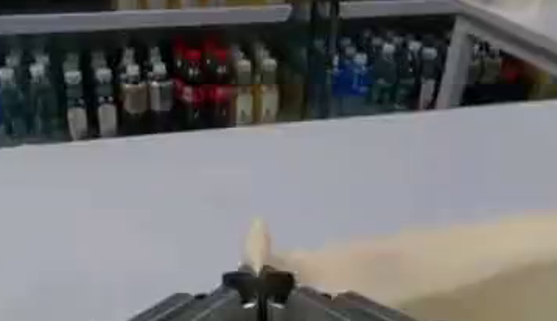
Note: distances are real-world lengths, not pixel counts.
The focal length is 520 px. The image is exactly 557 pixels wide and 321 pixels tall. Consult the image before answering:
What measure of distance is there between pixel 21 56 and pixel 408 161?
1061mm

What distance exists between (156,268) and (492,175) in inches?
13.33

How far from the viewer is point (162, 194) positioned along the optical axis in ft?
1.47

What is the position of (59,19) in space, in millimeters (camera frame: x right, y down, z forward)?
(-490, -315, 1101)

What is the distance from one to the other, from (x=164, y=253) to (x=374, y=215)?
181mm

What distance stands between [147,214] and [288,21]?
1.00m

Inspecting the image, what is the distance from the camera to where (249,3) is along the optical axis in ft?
4.17

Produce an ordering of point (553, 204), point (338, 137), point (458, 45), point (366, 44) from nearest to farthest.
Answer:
point (553, 204) → point (338, 137) → point (458, 45) → point (366, 44)

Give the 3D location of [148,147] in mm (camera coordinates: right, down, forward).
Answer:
(-133, -14, 513)

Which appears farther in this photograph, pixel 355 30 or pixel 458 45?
pixel 355 30

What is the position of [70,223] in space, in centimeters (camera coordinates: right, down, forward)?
(-16.8, 5.1, 40.0)

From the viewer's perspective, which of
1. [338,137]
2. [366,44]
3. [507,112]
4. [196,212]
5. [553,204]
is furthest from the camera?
[366,44]

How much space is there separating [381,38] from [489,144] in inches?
39.47

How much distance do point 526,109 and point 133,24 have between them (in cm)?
85.2

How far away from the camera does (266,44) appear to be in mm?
1447

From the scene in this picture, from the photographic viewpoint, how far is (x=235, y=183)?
47.1 cm

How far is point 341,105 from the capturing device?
146.7 cm

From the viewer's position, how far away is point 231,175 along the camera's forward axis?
0.48 meters

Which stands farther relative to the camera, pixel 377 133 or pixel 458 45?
pixel 458 45

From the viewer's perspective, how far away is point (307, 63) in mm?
1299

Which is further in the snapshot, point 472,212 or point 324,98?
point 324,98

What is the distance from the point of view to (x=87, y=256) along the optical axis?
370 millimetres

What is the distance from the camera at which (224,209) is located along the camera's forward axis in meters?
0.43
